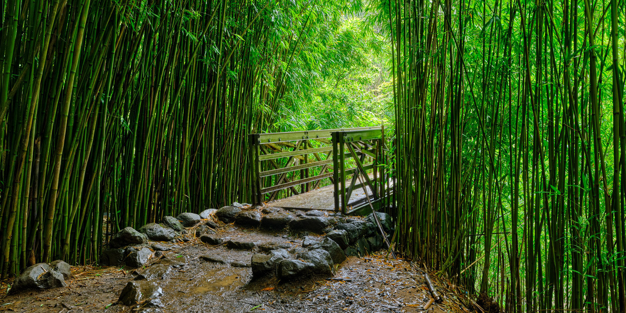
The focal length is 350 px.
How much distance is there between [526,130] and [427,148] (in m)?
0.63

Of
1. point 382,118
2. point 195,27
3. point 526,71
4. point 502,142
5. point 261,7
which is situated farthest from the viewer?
point 382,118

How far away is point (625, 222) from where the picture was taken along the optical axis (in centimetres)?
136

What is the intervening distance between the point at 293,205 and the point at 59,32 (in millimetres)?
2121

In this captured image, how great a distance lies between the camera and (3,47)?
5.52 ft

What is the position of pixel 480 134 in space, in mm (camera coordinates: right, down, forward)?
(1027, -133, 2162)

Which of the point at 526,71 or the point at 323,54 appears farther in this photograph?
the point at 323,54

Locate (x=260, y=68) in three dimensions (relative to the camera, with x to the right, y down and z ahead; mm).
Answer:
(-529, -887, 3566)

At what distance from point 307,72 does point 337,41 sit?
141 cm

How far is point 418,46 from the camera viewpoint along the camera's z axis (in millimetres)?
2113

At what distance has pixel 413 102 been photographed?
222cm

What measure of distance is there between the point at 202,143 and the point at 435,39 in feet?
6.84

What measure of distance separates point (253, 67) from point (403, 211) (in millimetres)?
1969

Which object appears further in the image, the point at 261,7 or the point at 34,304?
the point at 261,7

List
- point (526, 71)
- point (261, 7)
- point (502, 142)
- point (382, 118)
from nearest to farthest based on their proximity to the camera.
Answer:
point (526, 71), point (502, 142), point (261, 7), point (382, 118)

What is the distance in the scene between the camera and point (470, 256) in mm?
2191

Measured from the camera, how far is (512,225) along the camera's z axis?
1661 mm

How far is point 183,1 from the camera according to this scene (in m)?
2.49

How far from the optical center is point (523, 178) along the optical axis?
1562 mm

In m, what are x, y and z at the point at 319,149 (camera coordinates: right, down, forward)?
(0.07, -0.08, 3.76)

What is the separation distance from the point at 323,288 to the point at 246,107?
2204 millimetres

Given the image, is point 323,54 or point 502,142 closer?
point 502,142

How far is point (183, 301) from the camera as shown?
66.2 inches
